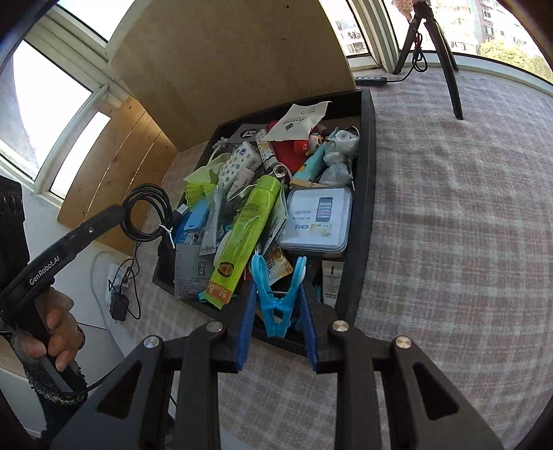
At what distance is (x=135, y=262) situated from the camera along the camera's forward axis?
48.5cm

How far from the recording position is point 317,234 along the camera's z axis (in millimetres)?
190

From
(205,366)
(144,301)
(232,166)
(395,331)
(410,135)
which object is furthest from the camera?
(144,301)

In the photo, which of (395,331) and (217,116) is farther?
(217,116)

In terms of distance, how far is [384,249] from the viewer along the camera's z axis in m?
0.20

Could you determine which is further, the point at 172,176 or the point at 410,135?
the point at 172,176

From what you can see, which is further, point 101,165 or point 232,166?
point 101,165

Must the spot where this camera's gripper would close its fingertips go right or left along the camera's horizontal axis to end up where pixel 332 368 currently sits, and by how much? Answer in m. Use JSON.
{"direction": "right", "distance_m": 0.019}

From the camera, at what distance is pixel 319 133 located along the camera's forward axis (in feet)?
0.93

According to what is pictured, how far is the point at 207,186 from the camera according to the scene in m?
0.30

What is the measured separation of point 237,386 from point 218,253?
179mm

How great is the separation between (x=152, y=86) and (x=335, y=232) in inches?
22.55

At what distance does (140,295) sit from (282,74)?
55.4cm

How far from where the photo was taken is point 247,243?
214mm

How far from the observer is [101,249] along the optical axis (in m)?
0.46

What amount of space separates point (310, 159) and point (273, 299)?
0.610 ft

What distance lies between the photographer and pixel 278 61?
0.28m

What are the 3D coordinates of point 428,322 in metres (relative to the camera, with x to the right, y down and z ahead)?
(0.145, 0.088, 0.152)

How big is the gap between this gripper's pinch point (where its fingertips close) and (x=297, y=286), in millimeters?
15

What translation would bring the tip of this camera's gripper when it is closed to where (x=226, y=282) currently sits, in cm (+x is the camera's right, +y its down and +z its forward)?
(-5.2, 1.5, 7.5)

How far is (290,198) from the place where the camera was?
22.3cm

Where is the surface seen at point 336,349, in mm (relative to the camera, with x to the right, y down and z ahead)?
(22, 44, 69)

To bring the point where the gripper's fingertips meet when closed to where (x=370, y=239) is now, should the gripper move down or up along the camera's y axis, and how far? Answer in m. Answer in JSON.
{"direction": "up", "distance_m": 0.027}

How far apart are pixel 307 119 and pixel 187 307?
0.34 meters

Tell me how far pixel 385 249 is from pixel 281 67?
333mm

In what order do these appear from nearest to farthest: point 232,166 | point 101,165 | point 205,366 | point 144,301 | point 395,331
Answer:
point 205,366 → point 395,331 → point 232,166 → point 144,301 → point 101,165

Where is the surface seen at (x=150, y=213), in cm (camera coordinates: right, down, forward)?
(-36.7, -5.0, 53.5)
